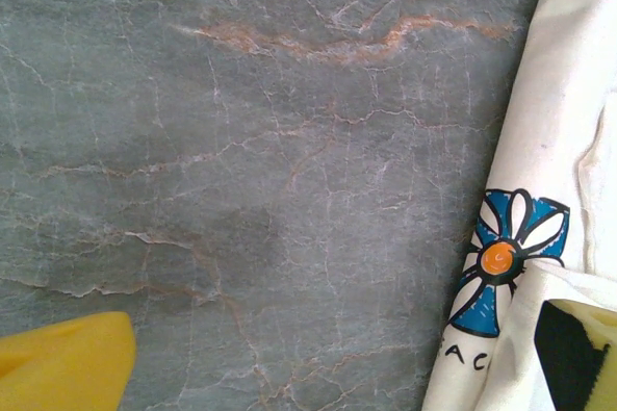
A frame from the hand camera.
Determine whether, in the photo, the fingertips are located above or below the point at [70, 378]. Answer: Above
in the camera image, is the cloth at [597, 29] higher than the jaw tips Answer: Yes
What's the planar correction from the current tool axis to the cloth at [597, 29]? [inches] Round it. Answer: 5 to the right, 2 up
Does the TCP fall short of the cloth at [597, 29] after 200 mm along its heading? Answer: No
